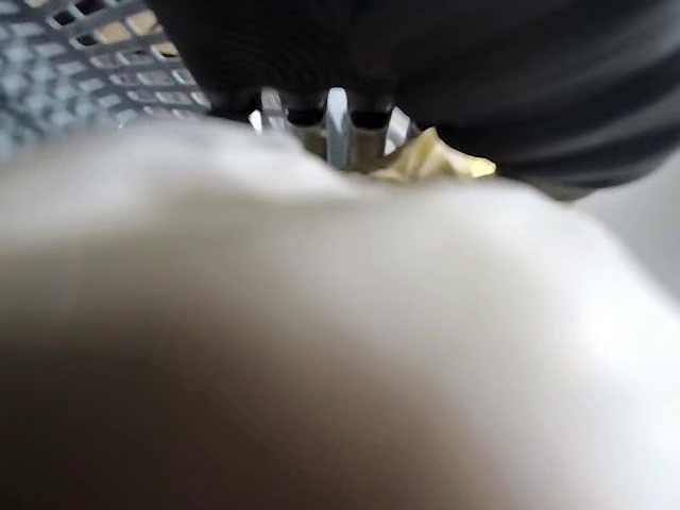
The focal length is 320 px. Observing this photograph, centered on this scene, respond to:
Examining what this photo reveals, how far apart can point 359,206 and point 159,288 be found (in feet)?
0.20

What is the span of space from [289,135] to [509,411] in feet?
0.30

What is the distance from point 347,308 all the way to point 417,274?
2.9 cm

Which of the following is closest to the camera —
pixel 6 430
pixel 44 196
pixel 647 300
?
pixel 6 430

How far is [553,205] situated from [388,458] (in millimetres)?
58

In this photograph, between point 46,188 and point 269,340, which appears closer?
point 269,340

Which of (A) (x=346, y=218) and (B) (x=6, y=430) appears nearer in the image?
(B) (x=6, y=430)

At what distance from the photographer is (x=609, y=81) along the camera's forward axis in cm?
4.1

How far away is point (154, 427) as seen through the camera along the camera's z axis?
0.04 meters

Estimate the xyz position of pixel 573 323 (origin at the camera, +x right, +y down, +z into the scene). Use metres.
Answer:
(0.034, 0.009, 0.049)

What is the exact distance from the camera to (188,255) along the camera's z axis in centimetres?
8.7

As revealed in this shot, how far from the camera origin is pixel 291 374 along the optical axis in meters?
0.05

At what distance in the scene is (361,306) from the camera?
6.5cm

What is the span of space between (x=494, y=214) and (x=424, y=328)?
29 mm

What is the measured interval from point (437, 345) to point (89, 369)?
2.04 inches

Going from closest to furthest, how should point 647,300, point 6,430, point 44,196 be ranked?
point 6,430
point 647,300
point 44,196

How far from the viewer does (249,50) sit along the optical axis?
55mm

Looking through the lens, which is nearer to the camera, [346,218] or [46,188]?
[346,218]

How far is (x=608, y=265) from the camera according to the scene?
0.06 meters

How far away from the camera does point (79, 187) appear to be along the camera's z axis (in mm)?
109

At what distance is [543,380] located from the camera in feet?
0.15

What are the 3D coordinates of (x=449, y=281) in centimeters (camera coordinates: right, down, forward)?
(2.5, 0.4, 8.0)

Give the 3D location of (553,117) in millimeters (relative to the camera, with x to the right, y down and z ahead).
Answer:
(29, -21, 46)
